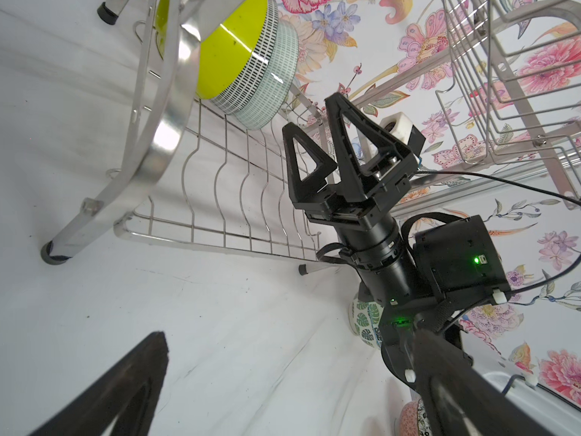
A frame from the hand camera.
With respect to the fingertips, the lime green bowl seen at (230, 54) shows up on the left side of the frame.
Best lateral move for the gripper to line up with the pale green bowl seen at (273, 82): left.
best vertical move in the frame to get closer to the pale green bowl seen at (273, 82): up
